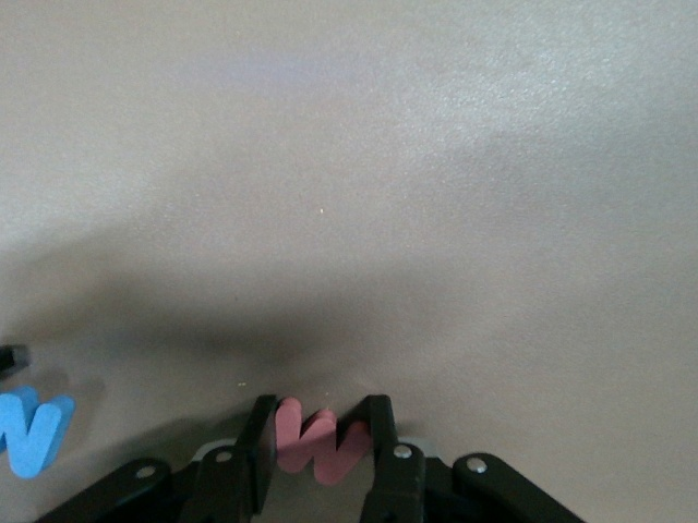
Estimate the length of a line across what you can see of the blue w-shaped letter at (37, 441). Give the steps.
True size ≈ 3.0 cm
Edges: (37, 392), (37, 475)
Size in pixels = 475 − 392 = 83 px
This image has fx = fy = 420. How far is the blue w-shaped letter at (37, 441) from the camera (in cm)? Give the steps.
Distance from the camera = focal length × true size / size in pixels = 420 × 3.0 / 83 = 15.2 cm
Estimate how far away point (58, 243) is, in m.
0.153
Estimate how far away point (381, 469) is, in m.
0.109
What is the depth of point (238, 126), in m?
0.146
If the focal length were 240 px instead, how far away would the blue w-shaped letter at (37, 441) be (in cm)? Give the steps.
Distance from the camera = focal length × true size / size in pixels = 240 × 3.0 / 83 = 8.7 cm
